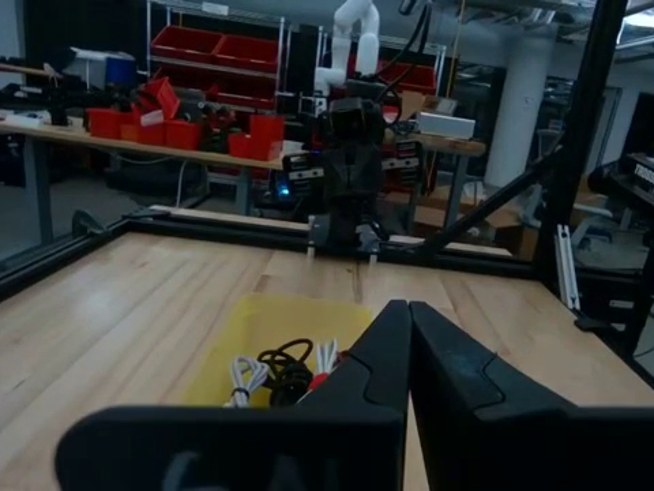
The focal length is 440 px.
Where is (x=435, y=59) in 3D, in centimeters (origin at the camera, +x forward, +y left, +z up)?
(439.5, -110.5, 188.9)

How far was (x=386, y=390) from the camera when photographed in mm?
63

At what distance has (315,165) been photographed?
597 mm

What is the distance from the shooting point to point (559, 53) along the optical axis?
4448 mm

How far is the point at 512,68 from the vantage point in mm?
4447

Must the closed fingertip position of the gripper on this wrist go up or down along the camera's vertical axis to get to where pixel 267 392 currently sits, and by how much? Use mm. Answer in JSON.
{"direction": "down", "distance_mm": 101}

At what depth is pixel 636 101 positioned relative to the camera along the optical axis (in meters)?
4.293

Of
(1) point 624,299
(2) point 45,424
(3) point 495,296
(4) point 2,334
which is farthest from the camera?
(1) point 624,299

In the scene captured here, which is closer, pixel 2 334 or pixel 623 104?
pixel 2 334

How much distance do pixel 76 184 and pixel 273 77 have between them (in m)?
1.803

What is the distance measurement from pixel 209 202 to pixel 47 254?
286.0cm

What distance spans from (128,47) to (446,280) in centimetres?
445.7

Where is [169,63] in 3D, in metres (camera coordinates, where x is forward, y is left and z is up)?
(3.736, 1.265, 1.477)

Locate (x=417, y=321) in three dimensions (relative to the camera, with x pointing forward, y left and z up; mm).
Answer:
(90, -19, -16)

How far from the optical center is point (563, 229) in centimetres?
70.8

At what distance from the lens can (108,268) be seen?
61.2 cm

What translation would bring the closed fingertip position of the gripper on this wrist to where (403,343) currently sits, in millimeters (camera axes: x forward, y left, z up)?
(-28, 8, 2)

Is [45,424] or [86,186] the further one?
[86,186]

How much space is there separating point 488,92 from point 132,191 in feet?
11.731

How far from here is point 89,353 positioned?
16.73 inches

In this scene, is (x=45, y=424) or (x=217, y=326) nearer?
(x=45, y=424)

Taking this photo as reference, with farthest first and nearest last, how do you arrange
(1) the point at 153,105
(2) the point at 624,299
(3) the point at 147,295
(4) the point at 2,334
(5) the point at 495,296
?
(1) the point at 153,105 > (2) the point at 624,299 > (5) the point at 495,296 > (3) the point at 147,295 > (4) the point at 2,334

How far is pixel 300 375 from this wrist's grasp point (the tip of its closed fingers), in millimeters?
279

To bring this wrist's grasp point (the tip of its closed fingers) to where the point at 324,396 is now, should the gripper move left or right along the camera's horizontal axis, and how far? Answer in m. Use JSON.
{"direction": "left", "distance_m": 0.022}

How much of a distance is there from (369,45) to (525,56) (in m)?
3.176

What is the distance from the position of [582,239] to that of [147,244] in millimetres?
3091

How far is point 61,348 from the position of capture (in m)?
0.430
